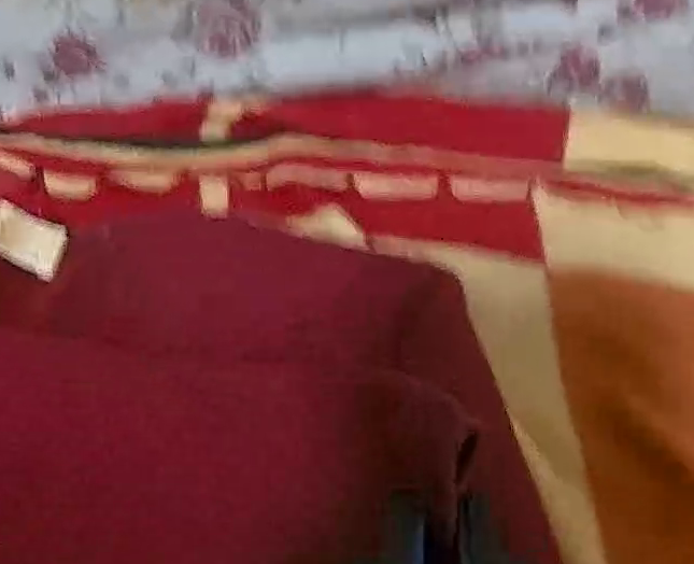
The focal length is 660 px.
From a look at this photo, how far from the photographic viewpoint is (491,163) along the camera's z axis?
0.252 meters

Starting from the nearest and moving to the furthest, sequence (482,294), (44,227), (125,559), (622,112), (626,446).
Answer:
(125,559), (626,446), (482,294), (44,227), (622,112)

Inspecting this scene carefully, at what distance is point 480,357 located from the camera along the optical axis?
0.154 metres

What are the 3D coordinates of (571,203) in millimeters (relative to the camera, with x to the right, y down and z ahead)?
(83, -30, 235)

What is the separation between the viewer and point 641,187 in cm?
23.8

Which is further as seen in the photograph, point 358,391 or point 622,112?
point 622,112

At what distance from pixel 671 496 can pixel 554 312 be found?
0.071m

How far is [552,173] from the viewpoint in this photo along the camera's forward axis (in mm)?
246

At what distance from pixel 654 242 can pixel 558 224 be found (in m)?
0.036

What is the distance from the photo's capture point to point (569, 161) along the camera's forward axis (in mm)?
248

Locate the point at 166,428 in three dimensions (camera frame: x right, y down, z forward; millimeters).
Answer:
(-44, 34, 151)

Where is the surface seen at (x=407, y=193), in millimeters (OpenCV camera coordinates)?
(22, -33, 245)

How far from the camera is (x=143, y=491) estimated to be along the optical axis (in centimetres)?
14.1

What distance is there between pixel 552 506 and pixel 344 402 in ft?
0.186

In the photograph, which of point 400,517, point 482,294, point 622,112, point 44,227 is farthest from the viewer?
point 622,112

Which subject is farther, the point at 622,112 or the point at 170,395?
the point at 622,112

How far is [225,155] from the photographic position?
261 millimetres

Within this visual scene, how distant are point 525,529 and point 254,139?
0.192 metres

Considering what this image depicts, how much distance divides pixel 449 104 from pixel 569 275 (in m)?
0.101

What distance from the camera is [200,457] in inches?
5.70

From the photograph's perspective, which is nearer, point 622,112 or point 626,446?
point 626,446

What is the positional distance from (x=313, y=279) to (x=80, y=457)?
82mm

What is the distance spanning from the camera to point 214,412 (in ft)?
0.500
